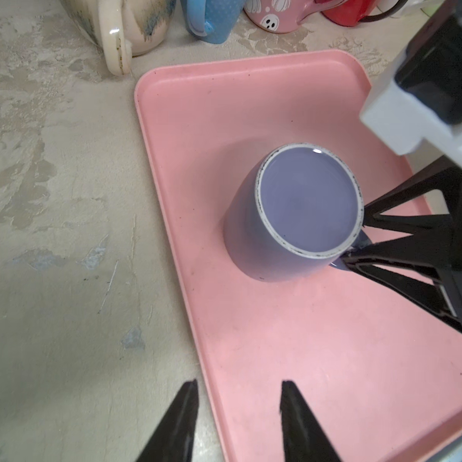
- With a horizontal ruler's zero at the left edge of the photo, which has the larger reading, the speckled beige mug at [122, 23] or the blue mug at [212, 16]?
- the blue mug
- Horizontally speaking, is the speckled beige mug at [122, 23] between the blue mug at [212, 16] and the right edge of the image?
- no
